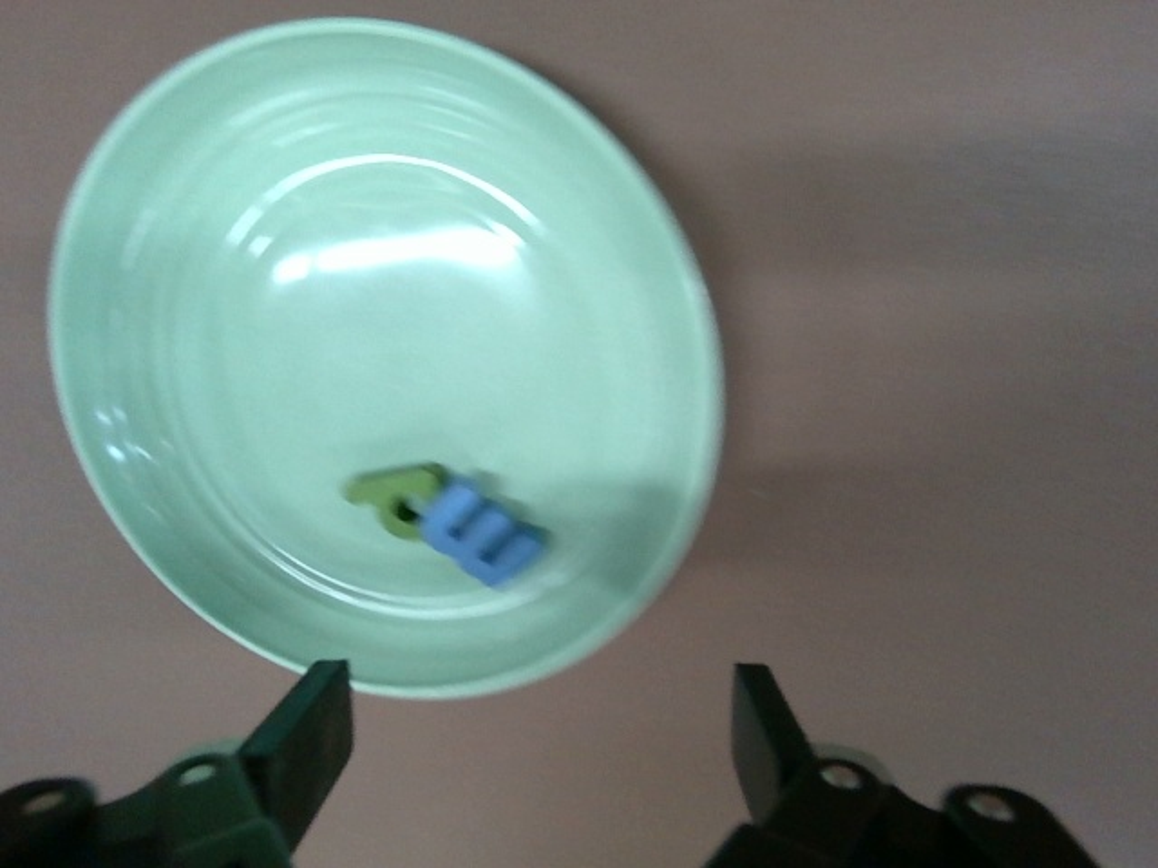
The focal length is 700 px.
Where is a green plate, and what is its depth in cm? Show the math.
Pixel: (355, 252)
Opposite edges: (171, 70), (601, 643)
Size in pixels = √((601 - 171)² + (643 - 70)²) = 716 px
True size ≈ 19.7 cm
Depth = focal length · true size / size in pixels = 700 · 19.7 / 716 = 19.3 cm
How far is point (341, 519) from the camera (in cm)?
24.0
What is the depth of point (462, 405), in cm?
22.3
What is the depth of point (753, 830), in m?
0.087
